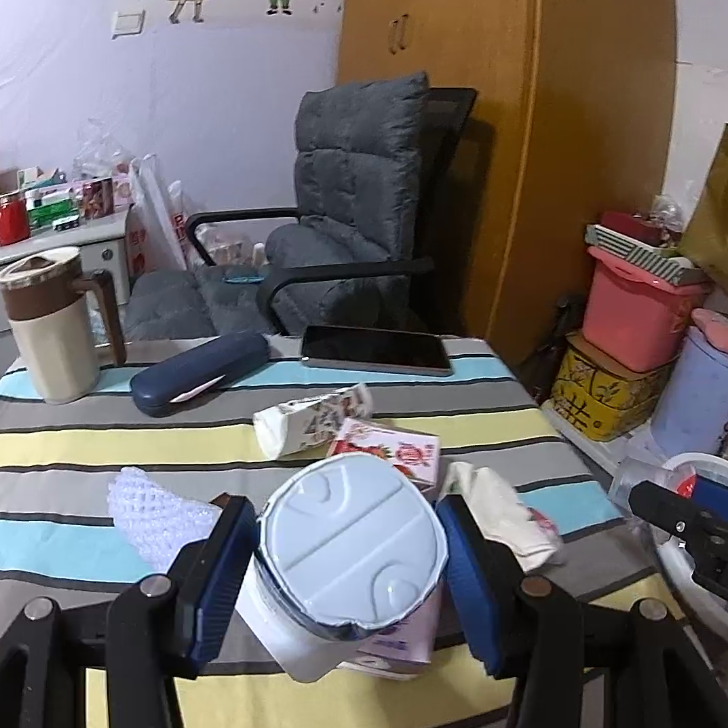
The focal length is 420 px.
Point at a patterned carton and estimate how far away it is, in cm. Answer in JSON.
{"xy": [313, 418], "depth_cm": 28.5}
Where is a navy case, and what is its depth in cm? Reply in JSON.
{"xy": [201, 371], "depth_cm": 36.1}
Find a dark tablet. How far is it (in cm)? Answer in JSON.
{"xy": [377, 351], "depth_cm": 44.6}
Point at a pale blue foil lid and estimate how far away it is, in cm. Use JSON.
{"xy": [350, 554], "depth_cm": 9.8}
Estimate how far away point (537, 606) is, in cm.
6.7
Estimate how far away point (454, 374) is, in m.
0.432
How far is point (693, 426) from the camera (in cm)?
61.7
